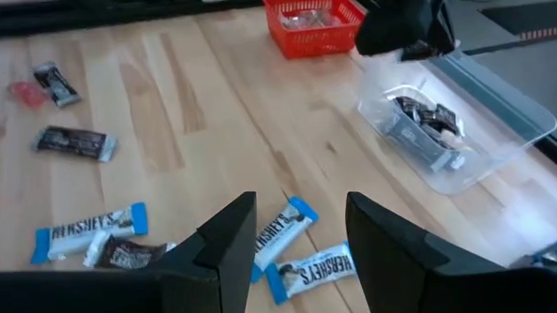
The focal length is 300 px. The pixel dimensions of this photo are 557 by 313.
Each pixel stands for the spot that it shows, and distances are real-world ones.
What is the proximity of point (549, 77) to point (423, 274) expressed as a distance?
282.7 cm

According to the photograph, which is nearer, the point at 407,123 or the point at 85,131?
the point at 85,131

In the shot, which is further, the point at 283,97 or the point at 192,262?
the point at 283,97

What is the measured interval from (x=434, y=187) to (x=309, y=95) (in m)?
0.21

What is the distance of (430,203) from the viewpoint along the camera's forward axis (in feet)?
1.13

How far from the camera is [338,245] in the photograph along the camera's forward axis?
29.0cm

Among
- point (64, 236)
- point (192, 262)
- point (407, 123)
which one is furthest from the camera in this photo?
point (407, 123)

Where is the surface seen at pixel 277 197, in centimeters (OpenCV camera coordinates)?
(-0.2, 4.4, 33.0)

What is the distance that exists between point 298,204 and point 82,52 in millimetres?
400

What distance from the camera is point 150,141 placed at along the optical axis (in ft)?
1.18

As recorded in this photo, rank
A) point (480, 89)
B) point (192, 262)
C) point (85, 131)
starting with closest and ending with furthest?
1. point (192, 262)
2. point (85, 131)
3. point (480, 89)

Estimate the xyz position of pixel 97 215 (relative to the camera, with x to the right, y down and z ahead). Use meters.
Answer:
(-0.177, 0.057, 0.297)

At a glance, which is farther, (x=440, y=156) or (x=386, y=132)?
(x=386, y=132)

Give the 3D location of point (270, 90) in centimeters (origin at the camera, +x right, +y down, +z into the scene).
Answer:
(-1.1, -9.5, 44.0)

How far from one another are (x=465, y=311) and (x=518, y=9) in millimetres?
3725

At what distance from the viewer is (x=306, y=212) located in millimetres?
314

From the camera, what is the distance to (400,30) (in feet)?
0.85

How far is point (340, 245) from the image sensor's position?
0.955 ft

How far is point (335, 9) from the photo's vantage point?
0.55m

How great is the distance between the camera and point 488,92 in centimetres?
46.0

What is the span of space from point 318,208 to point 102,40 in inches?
16.81

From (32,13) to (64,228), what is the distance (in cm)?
40.8

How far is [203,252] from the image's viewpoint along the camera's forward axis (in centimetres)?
6.5
